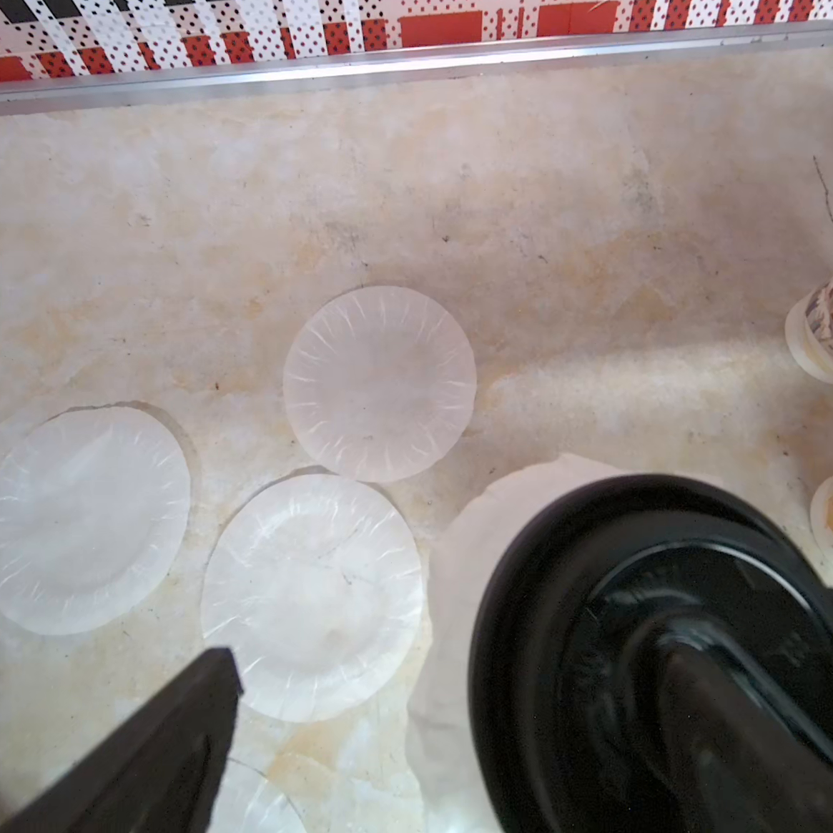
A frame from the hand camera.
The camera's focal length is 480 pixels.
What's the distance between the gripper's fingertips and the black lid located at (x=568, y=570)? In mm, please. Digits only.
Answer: 31
